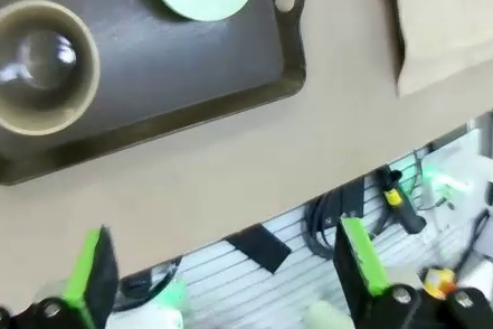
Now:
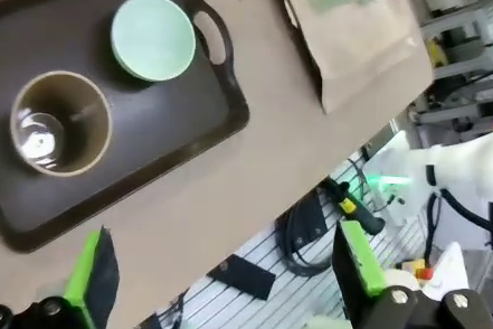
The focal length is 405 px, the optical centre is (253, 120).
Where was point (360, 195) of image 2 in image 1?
[410, 187]
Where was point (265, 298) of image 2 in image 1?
[273, 270]
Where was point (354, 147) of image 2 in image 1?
[420, 144]
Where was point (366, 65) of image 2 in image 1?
[460, 52]
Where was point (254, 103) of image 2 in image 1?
[316, 66]
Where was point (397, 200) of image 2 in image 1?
[447, 204]
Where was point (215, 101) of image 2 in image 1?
[269, 54]
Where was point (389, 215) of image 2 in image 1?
[434, 216]
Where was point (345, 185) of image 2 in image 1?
[398, 174]
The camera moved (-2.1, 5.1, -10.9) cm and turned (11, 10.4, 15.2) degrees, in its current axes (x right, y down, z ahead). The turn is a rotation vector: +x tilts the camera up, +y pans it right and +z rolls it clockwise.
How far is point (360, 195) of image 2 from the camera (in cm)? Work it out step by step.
Same point in image 1: (410, 187)
Lens distortion: too large to triangulate
Estimated depth ≈ 101.0 cm
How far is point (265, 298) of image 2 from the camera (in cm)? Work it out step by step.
Same point in image 1: (273, 270)
Lens distortion: too large to triangulate
Estimated depth ≈ 76.4 cm
